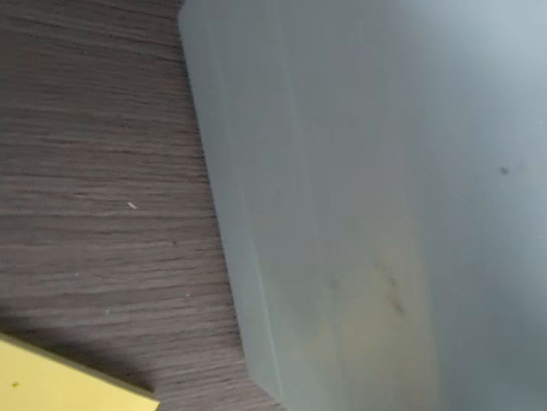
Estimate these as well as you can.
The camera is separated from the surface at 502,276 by 2.8 in.
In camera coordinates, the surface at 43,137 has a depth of 8.3 in.
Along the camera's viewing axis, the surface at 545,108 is 2.8 in out.
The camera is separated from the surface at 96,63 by 8.5 in.
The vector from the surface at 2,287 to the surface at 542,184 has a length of 7.3 in.
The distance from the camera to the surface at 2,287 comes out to 8.1 in.
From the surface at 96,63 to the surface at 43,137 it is 1.2 in.
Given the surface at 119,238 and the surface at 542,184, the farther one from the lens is the surface at 119,238.
